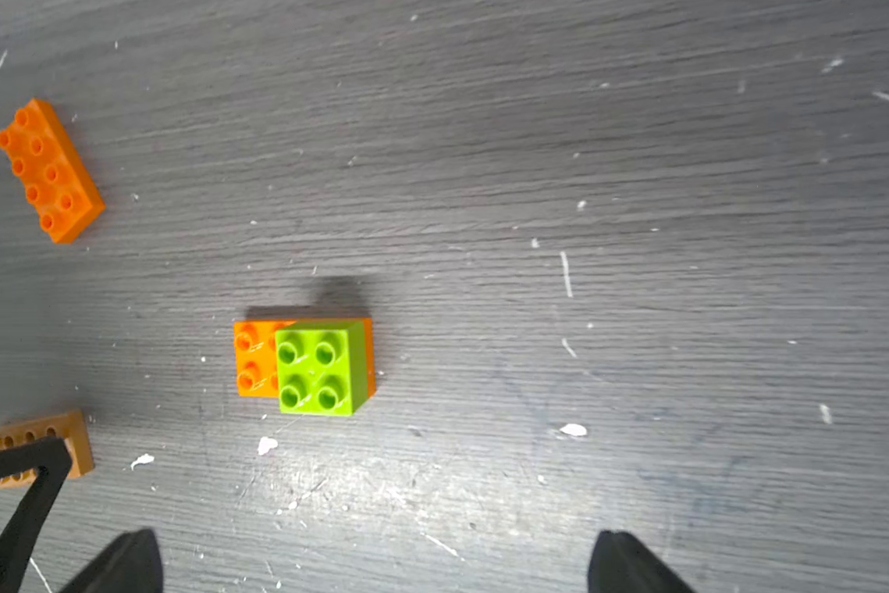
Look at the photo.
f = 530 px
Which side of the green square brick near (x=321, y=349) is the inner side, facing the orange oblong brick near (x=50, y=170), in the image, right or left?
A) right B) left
B) left
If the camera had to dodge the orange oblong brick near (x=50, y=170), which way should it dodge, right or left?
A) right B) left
A) right
